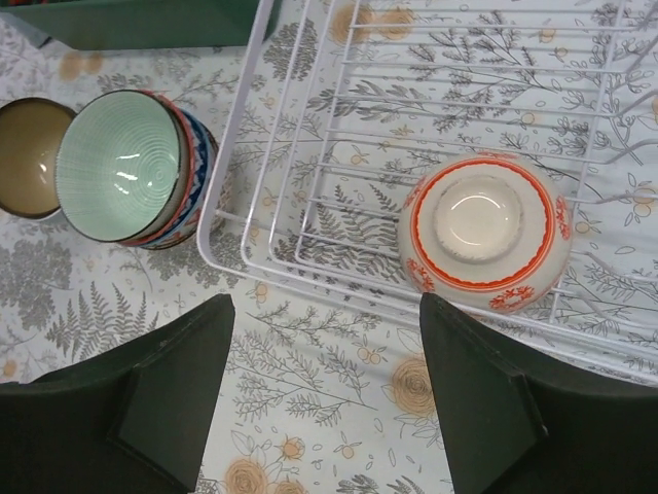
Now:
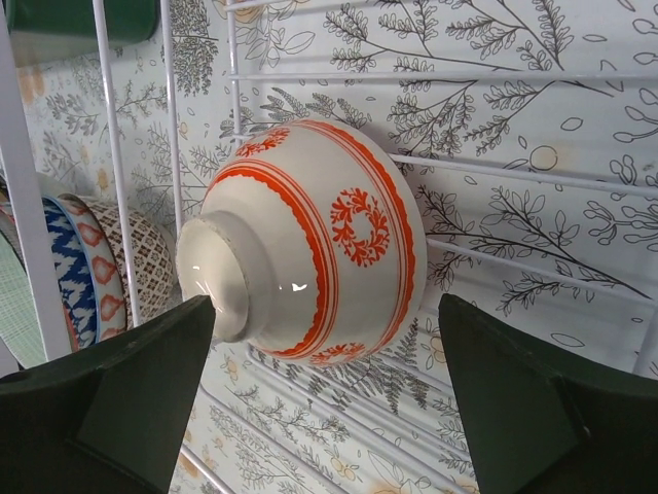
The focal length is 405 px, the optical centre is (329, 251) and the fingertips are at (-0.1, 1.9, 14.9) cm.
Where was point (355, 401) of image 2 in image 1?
[391, 290]
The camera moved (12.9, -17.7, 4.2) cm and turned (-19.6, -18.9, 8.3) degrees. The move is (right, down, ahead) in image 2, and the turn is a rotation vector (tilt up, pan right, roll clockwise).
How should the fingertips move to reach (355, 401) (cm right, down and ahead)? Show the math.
In image 1: (391, 290)
Lens distortion: small
Corrected for the turn = (391, 290) rotated by (19.6, 18.9, -8.3) degrees = (541, 123)
Disparity in y = 123 − 401 = -278 px
Pixels from centre = 123 − 251 = -128 px
Depth = (focal length × move down − pixels from centre × move ahead) ÷ disparity = (405 × (-17.7) − (-128) × 4.2) ÷ (-278) = (-7168.5 − (-537.6)) ÷ (-278) = -6630.9 ÷ (-278) = 23.9 cm
Right of the camera = (x − centre x) × depth ÷ focal length = (355 − 329) × 23.9 ÷ 405 = 1.5 cm
Down from the camera = (y − centre y) × depth ÷ focal length = (401 − 251) × 23.9 ÷ 405 = 8.9 cm
From the fingertips = (right, down, depth) − fingertips = (1.5, 8.9, 23.9) − (-0.1, 1.9, 14.9) = (1.6, 7.0, 9.0) cm
Is that point where the fingertips would close? no
